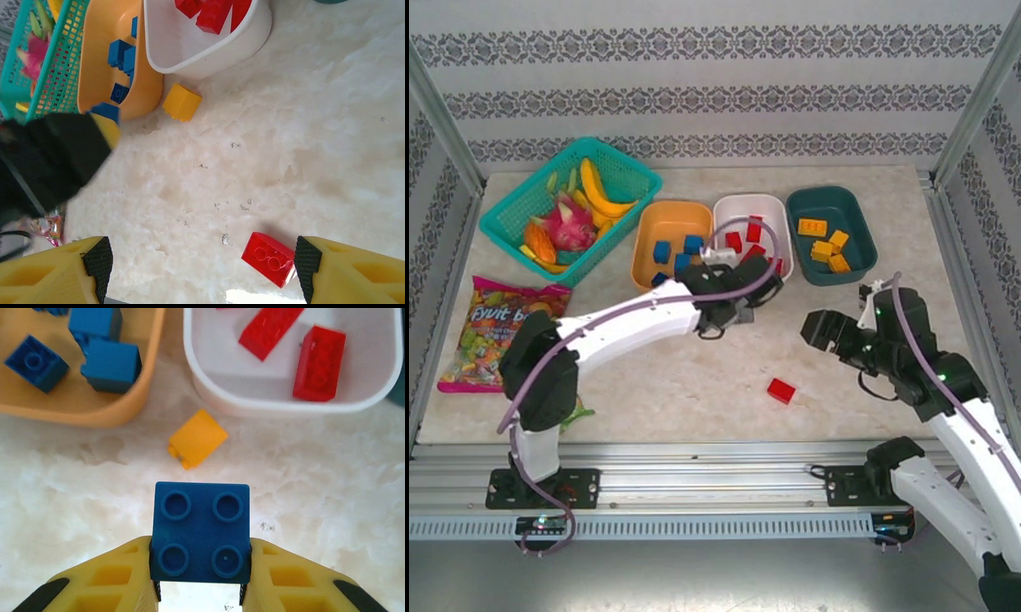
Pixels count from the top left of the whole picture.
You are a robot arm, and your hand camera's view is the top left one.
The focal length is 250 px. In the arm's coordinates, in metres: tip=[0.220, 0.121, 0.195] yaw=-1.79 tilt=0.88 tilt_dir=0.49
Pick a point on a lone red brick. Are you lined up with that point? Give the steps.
Lone red brick: pixel (269, 258)
Going straight down, the gripper lands at: (321, 217)
Offset right in the image: about -0.046 m
Offset up in the image: about -0.040 m
Image right, in the arm's axes = (cos(yaw), sin(yaw)) = (cos(-1.79), sin(-1.79)) = (-0.217, -0.976)
Image up, in the arm's axes = (-sin(yaw), cos(yaw)) = (0.976, -0.217)
Move = offset right * image right + offset up * image up = -0.046 * (-0.217, -0.976) + (-0.040) * (0.976, -0.217) = (-0.029, 0.054) m
Goal = tip + move = (0.220, 0.121) + (-0.029, 0.054) = (0.191, 0.175) m
Distance to move = sqrt((-0.029)^2 + 0.054^2) = 0.061 m
Lined up (within 0.02 m)? 0.061 >= 0.02, so no
